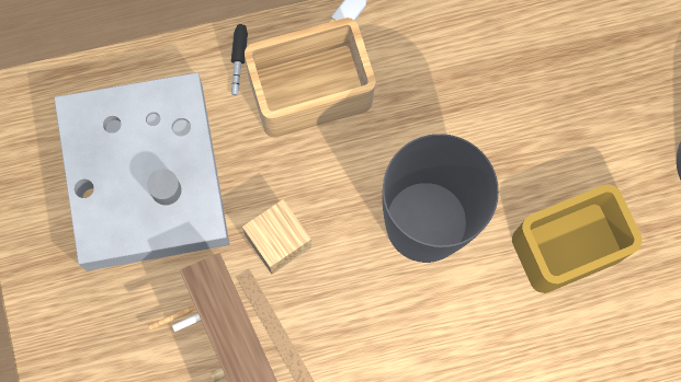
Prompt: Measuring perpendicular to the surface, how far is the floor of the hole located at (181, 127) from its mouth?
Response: Approx. 0.006 metres

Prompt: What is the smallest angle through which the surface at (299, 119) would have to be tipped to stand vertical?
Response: Approx. 0 deg

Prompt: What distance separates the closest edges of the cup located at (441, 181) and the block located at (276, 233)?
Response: Approx. 0.061 metres

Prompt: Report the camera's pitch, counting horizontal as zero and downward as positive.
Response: Approx. 77 deg

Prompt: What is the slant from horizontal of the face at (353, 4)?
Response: Approx. 1 deg

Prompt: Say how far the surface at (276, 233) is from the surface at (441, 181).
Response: Approx. 0.148 metres

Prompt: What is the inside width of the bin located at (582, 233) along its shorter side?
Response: Approx. 0.048 metres

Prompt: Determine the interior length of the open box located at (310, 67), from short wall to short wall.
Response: Approx. 0.085 metres

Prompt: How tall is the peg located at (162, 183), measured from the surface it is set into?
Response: Approx. 0.023 metres

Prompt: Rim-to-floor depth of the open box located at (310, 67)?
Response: Approx. 0.053 metres

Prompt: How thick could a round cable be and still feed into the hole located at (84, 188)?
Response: Approx. 0.016 metres

